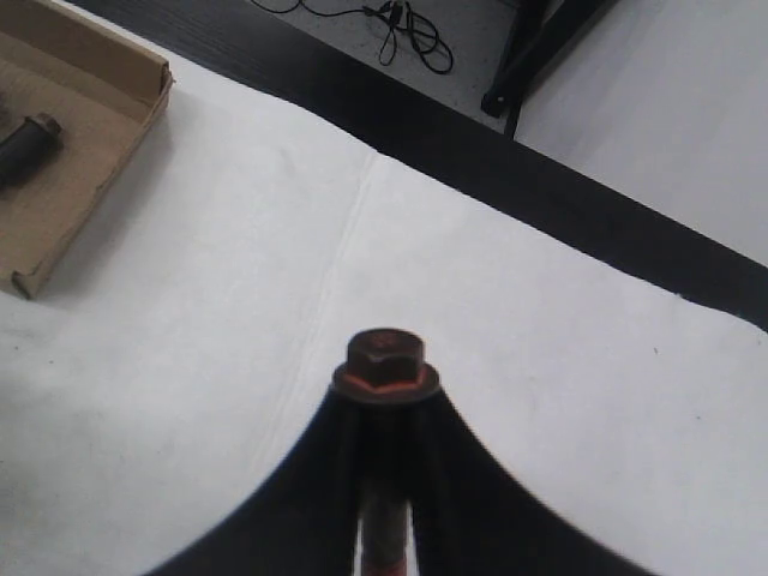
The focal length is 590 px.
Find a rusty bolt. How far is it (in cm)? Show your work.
Position in the image: (385, 357)
Edges: (347, 358), (423, 358)
Apparent size = 423 - 347 = 76 px
Physical size ≈ 1.4 cm
Depth = focal length · physical size / apparent size = 590 · 1.4 / 76 = 10.9 cm
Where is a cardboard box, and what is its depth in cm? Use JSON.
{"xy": [67, 69], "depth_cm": 36.6}
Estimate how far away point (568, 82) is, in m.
1.29
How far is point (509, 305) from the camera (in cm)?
41.8
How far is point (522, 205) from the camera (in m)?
0.46
